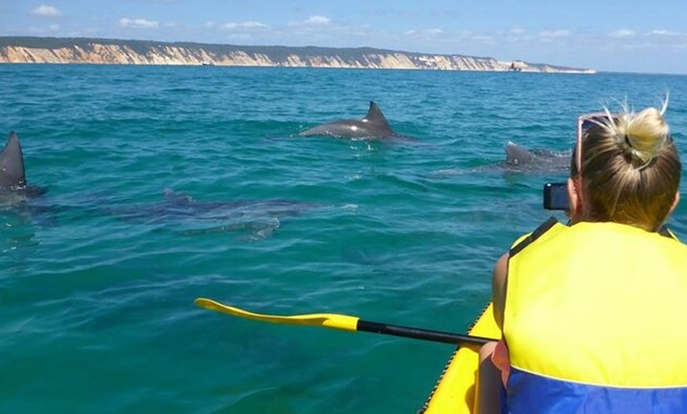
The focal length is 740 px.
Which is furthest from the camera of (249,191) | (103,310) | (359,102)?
(359,102)

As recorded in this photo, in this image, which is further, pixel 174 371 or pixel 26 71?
pixel 26 71

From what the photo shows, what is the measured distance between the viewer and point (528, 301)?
2.69 m

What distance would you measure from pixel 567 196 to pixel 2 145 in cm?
1800

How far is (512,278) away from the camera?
9.48 feet

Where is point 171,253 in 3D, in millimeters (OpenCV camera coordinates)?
(-2102, 569, 9115)

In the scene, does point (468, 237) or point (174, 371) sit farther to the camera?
point (468, 237)

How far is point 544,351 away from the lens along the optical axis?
8.55ft

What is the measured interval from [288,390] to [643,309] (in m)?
3.63

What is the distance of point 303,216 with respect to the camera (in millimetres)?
11155

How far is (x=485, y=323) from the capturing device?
16.4 ft

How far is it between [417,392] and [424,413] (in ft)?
5.54

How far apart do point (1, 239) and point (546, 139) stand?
16990 millimetres

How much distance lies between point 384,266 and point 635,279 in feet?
20.2

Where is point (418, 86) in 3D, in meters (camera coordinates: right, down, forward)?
(5.88, -9.46, 58.05)

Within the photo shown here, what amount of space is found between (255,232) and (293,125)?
46.7 feet

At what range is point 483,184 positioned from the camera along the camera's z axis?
46.0ft

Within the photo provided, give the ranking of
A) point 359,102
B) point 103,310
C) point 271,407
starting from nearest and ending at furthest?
1. point 271,407
2. point 103,310
3. point 359,102

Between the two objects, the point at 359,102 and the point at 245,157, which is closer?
the point at 245,157

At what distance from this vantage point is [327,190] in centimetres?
1341

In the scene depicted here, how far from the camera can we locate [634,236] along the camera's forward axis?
2.73 m

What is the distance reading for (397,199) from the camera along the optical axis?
12704mm

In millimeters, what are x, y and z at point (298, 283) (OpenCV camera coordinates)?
(-492, 835, 8178)
